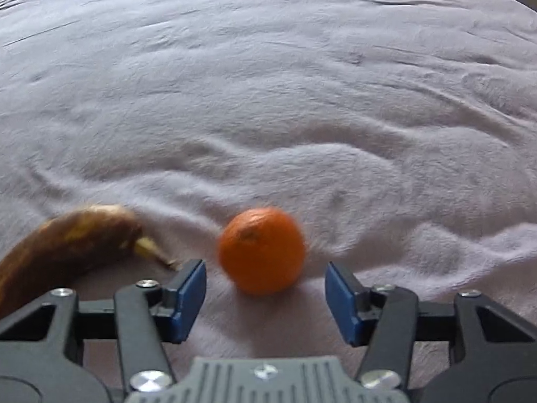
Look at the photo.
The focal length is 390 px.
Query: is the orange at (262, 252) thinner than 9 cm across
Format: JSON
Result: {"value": true}
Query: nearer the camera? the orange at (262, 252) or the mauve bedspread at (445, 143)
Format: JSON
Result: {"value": "orange"}
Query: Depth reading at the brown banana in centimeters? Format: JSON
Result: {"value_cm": 20.4}
